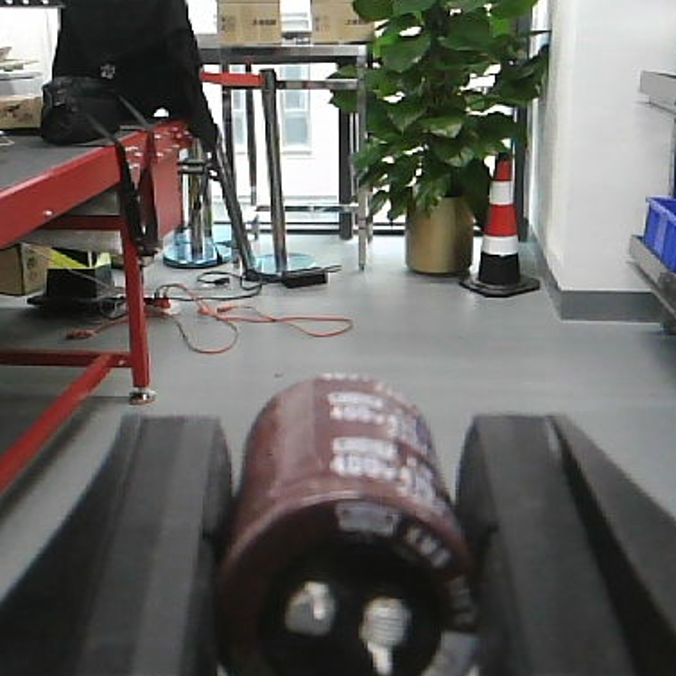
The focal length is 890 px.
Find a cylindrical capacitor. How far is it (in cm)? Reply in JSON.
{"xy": [346, 567], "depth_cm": 9.4}
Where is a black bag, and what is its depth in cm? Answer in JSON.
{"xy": [83, 110], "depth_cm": 227.6}
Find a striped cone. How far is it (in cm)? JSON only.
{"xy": [497, 280], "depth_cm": 318.0}
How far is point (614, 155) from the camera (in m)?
2.759
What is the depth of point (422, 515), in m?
0.095
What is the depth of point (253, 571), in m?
0.093
